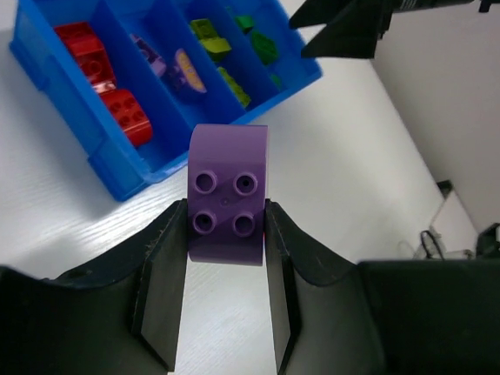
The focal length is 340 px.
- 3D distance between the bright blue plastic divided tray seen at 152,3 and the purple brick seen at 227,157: 34.8cm.
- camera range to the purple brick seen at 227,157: 13.7cm.
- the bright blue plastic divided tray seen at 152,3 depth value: 40.7cm.
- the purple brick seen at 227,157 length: 5.7cm.
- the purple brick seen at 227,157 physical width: 3.1cm.
